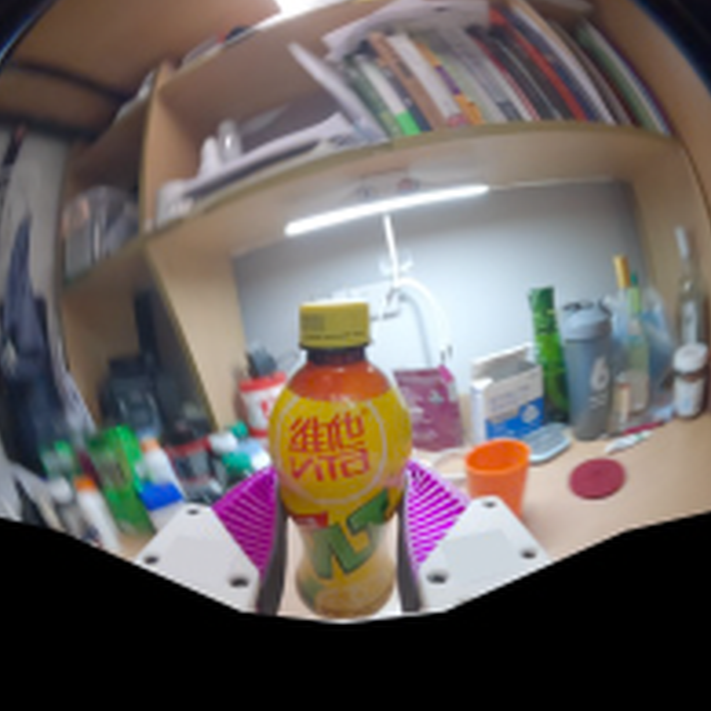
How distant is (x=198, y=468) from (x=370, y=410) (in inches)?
19.61

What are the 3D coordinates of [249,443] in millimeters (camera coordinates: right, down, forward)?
(-182, 154, 520)

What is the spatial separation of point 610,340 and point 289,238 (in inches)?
28.94

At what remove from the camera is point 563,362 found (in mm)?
473

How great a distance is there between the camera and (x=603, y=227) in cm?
58.1

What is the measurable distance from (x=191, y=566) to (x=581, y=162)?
65.8 centimetres

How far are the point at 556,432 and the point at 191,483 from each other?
2.029 ft

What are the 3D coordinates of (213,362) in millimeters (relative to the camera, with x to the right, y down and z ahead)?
(-273, 17, 572)

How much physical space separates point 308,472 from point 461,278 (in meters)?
0.68

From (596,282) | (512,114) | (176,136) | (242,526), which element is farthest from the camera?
(596,282)

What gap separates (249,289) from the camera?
2.628 feet

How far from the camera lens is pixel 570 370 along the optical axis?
420 mm

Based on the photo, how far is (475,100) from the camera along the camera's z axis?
313 millimetres

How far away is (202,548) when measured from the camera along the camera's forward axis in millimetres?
71

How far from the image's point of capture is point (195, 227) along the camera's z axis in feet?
1.38

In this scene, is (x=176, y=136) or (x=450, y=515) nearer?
(x=450, y=515)

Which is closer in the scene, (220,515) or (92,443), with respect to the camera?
(220,515)

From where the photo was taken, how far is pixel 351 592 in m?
0.12

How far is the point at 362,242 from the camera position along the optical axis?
721 millimetres

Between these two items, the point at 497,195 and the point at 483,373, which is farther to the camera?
the point at 497,195

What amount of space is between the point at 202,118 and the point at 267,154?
499 millimetres

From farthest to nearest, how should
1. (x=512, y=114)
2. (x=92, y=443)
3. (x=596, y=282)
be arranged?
(x=596, y=282) > (x=92, y=443) > (x=512, y=114)

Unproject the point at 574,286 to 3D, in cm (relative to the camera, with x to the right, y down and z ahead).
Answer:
(54.1, -15.9, 63.2)
